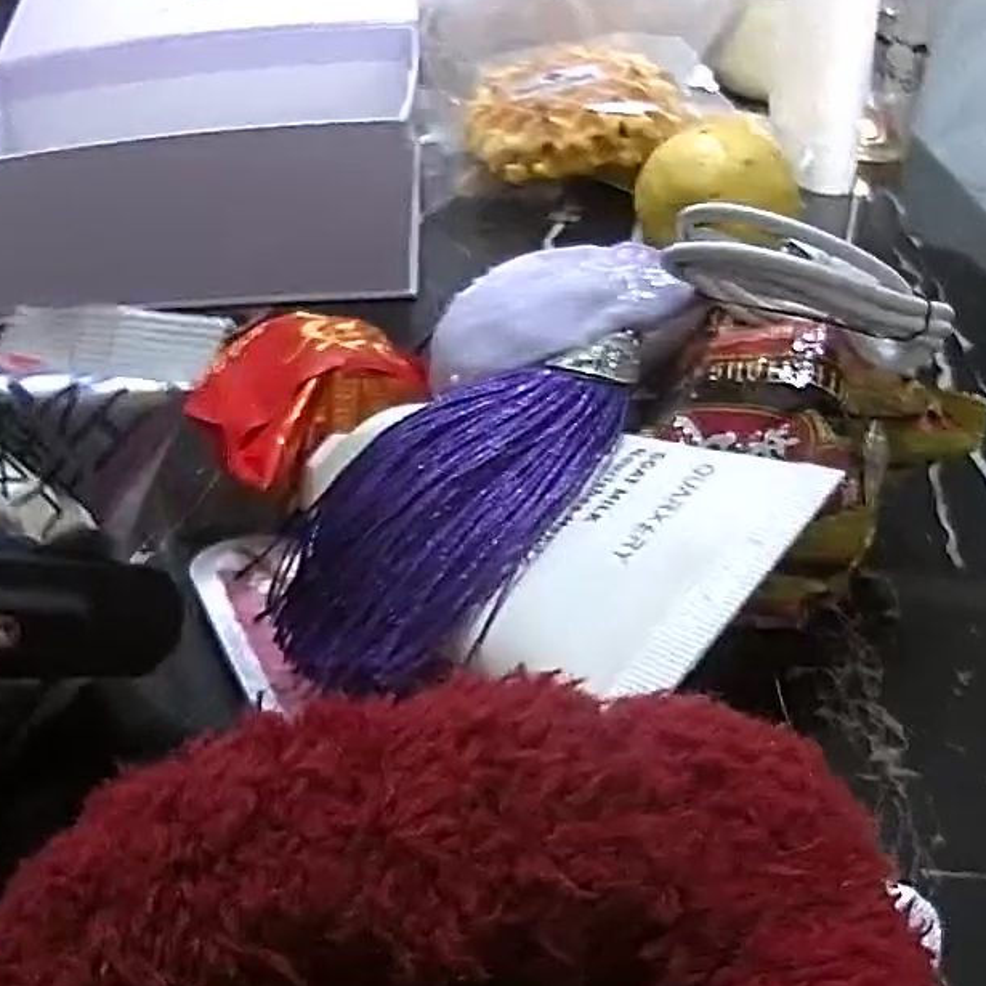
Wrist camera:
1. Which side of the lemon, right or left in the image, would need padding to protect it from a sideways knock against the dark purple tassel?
left
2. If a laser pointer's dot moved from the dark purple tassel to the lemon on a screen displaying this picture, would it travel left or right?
right
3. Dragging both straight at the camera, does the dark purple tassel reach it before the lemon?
yes
